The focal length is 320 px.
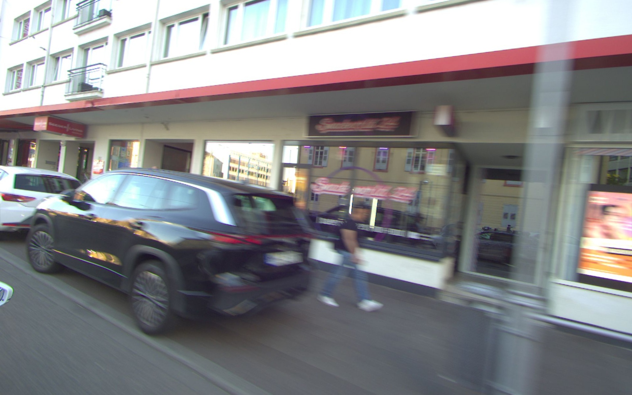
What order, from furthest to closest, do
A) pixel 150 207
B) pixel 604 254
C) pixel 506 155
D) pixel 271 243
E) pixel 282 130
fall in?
pixel 282 130 > pixel 506 155 > pixel 604 254 > pixel 150 207 > pixel 271 243

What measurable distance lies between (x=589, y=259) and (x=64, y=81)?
20.0 metres

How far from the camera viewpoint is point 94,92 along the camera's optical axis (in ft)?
41.3

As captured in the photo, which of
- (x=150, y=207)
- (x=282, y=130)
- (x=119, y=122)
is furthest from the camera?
(x=119, y=122)

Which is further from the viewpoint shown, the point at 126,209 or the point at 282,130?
the point at 282,130

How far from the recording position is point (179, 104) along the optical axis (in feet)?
25.8

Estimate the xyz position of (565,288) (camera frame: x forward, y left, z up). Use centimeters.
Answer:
(495, -378, -120)

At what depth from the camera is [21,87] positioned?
57.2 ft

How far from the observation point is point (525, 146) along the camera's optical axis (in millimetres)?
5485

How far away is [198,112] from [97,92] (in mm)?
6992

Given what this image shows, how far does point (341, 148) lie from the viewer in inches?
292

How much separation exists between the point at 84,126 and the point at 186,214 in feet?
43.6

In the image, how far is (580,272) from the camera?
4834 mm

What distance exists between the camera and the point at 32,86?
17.1m

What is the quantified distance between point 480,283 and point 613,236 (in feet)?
7.85

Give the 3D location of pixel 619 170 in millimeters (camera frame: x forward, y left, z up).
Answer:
(9029, -8403, 976)

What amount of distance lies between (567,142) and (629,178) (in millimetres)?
7692

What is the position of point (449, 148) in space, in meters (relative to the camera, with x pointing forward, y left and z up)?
(5.97, -2.43, 1.02)

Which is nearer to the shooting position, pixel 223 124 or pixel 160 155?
pixel 223 124

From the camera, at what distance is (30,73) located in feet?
57.3

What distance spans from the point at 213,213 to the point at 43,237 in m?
3.42

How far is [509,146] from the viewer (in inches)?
221

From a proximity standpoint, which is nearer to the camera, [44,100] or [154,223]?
[154,223]
